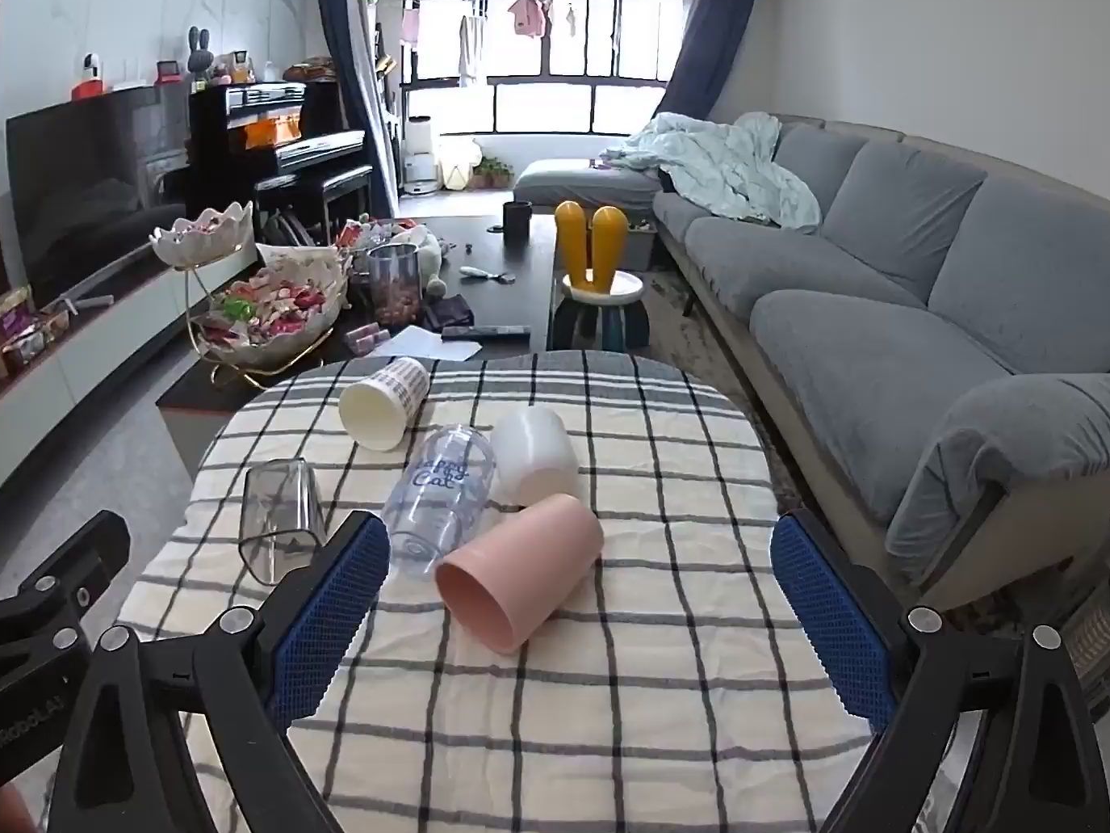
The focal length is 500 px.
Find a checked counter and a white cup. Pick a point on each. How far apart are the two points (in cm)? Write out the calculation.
Checked counter: at (654, 695), depth: about 27.6 cm
White cup: at (534, 452), depth: about 40.6 cm
Difference across the image: about 16.9 cm
Depth difference = 40.6 - 27.6 = 13.0 cm
Total distance = sqrt(difference across the image^2 + depth difference^2) = sqrt(16.9^2 + 13.0^2) = 21.3 cm
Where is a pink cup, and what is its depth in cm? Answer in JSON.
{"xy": [521, 570], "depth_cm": 29.3}
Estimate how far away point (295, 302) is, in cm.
77.9
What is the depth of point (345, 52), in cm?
267.9
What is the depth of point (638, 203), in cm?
248.6
